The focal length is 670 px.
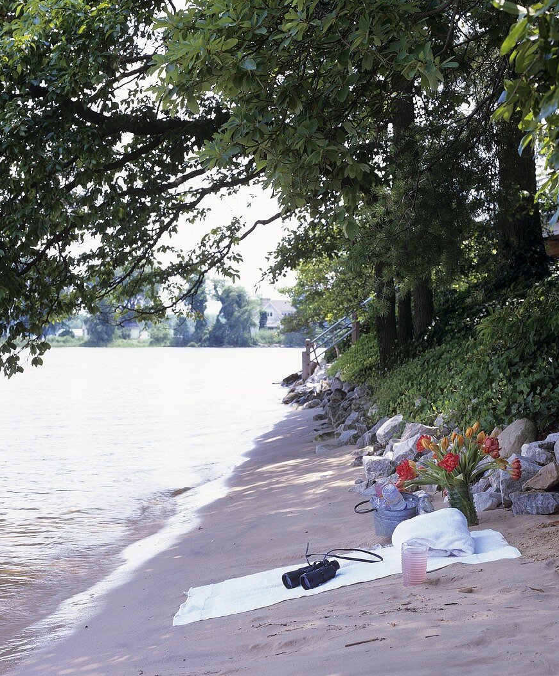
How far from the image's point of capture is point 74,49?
7550mm

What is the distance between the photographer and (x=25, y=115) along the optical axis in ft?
24.3

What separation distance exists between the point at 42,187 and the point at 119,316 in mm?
4856

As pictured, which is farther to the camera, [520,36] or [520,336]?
[520,336]

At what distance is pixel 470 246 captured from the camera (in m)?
11.4

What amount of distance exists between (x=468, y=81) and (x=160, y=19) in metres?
6.05

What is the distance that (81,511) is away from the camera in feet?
32.0

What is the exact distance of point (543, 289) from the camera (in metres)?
8.21

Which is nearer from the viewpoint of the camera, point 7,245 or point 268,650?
point 268,650

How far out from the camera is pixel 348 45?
446 cm

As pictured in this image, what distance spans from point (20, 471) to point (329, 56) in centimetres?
1097

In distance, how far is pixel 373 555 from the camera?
16.8ft

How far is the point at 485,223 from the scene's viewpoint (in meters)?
10.1

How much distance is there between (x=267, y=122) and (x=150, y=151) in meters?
5.73

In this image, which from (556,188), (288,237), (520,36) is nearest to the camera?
(520,36)

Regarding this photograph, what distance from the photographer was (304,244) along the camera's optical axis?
1448cm

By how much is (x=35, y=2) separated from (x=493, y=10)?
486cm

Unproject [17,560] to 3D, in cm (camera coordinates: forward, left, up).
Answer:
(746, 292, -248)

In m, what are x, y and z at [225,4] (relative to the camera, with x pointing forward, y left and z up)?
(4.40, 0.35, 2.19)

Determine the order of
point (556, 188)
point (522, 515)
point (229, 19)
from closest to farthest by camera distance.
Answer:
point (556, 188) → point (229, 19) → point (522, 515)

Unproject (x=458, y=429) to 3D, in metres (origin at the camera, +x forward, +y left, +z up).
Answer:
(7.63, -2.04, -1.05)

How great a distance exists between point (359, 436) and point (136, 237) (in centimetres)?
483

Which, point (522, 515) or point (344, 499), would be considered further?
point (344, 499)
